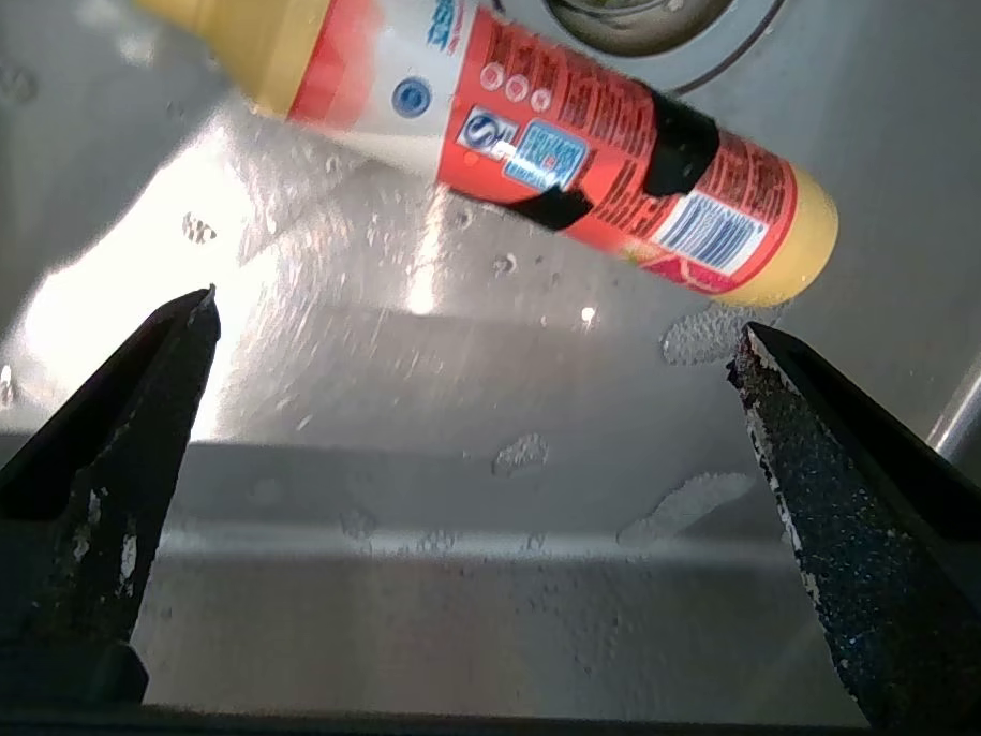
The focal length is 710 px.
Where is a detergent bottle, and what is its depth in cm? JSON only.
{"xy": [540, 146], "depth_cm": 20.4}
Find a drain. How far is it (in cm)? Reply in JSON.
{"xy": [648, 8], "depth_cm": 26.2}
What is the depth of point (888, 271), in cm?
32.7
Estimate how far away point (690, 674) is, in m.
0.303
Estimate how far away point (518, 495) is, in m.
0.330
